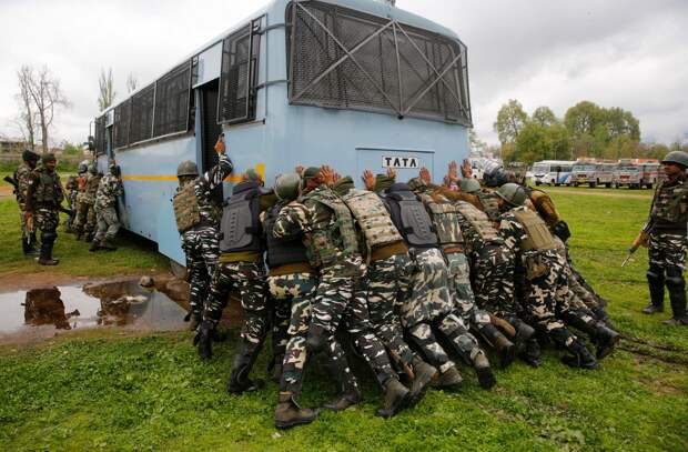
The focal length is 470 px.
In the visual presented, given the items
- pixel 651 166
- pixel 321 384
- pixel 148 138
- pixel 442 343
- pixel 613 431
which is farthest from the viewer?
pixel 651 166

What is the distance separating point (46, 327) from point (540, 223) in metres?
5.84

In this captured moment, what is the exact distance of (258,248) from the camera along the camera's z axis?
406 cm

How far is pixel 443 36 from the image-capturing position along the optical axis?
240 inches

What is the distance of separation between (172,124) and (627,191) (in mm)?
33720

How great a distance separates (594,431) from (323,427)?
1.93 m

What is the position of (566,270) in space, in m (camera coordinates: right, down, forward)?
(2.27, 0.45, 4.76)

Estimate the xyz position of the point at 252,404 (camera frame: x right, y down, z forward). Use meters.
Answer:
(-0.73, 1.42, 3.70)

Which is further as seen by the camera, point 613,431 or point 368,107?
point 368,107

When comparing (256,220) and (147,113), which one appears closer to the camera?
(256,220)

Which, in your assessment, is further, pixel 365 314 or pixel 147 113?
pixel 147 113

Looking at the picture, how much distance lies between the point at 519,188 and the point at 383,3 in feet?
8.71

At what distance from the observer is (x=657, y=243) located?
232 inches

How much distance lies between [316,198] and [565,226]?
326 centimetres

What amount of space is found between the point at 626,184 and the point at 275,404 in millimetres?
40179

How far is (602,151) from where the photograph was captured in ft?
244

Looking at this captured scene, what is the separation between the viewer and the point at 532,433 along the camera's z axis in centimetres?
328

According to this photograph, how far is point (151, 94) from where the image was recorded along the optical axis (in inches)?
322

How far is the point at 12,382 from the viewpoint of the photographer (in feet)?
13.3

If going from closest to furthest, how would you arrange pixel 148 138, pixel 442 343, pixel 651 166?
pixel 442 343, pixel 148 138, pixel 651 166

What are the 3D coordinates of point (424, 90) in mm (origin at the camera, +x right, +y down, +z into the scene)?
(1002, -1685, 5809)

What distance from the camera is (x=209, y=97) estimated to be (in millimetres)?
6332

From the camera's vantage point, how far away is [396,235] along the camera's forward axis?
3926 millimetres
